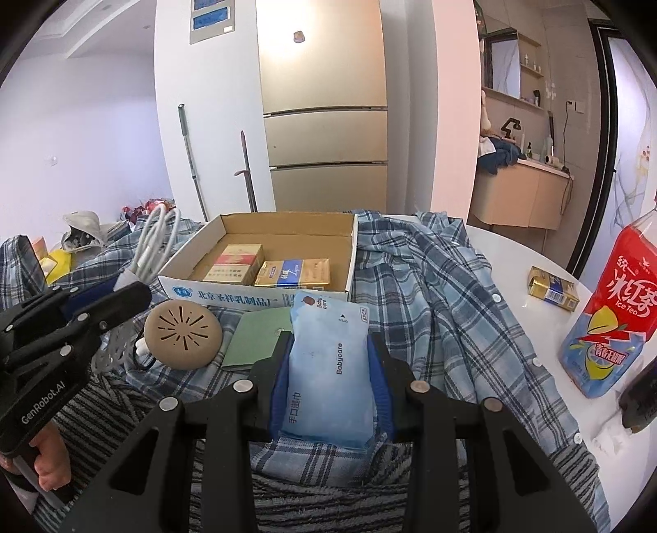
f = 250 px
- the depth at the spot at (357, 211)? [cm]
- 48.6 cm
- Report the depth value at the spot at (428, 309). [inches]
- 9.4 in
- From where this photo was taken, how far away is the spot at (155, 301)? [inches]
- 11.1 in
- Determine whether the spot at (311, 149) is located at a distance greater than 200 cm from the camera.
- no
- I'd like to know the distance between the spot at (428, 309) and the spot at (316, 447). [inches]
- 6.6 in
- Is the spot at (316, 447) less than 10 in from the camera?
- yes
